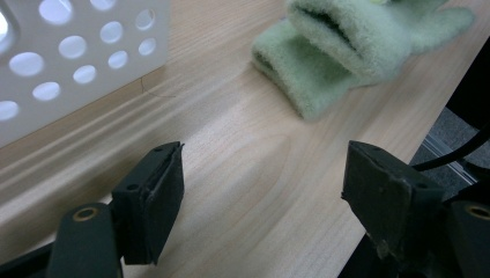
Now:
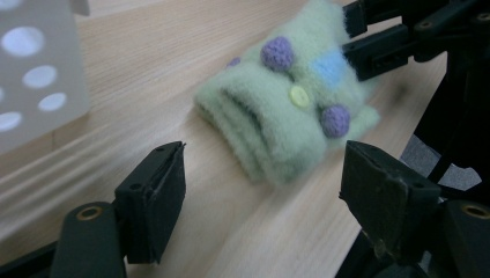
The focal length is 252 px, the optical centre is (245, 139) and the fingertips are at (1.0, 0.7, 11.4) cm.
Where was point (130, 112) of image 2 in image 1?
[196, 65]
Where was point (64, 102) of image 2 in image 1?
[153, 49]
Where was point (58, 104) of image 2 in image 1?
[150, 50]
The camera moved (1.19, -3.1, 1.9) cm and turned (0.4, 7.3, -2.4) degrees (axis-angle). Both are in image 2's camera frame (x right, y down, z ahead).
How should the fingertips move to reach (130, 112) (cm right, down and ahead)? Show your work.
Same point in image 1: (196, 65)
Lens distortion: small
Without the rotation = (196, 65) rotated by (-0.4, -7.3, 2.4) degrees = (165, 62)
Disparity in y = 62 - 112 = -50 px
Pixels from centre = 62 - 139 = -77 px
Depth = (focal length * move down - pixels from centre * move ahead) / disparity = (252 * (-3.1) - (-77) * 1.9) / (-50) = (-781.2 - (-146.3)) / (-50) = -634.9 / (-50) = 12.7 cm
Right of the camera = (x - centre x) * depth / focal length = (130 - 245) * 12.7 / 252 = -5.8 cm
Down from the camera = (y - centre y) * depth / focal length = (112 - 139) * 12.7 / 252 = -1.4 cm
From the fingertips = (right, down, depth) - fingertips = (-5.8, -1.4, 12.7) - (1.0, 0.7, 11.4) = (-6.8, -2.1, 1.3) cm
Is that point where the fingertips would close? no
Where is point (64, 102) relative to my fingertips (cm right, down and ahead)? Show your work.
Same point in image 1: (153, 49)
Lens distortion: small
Without the rotation = (153, 49) rotated by (-0.4, -7.3, 2.4) degrees = (119, 41)
Disparity in y = 41 - 102 = -61 px
Pixels from centre = 41 - 139 = -98 px
Depth = (focal length * move down - pixels from centre * move ahead) / disparity = (252 * (-3.1) - (-98) * 1.9) / (-61) = (-781.2 - (-186.2)) / (-61) = -595 / (-61) = 9.8 cm
Right of the camera = (x - centre x) * depth / focal length = (64 - 245) * 9.8 / 252 = -7.0 cm
Down from the camera = (y - centre y) * depth / focal length = (102 - 139) * 9.8 / 252 = -1.4 cm
From the fingertips = (right, down, depth) - fingertips = (-7.0, -1.4, 9.8) - (1.0, 0.7, 11.4) = (-8.0, -2.1, -1.6) cm
Is that point where the fingertips would close? no
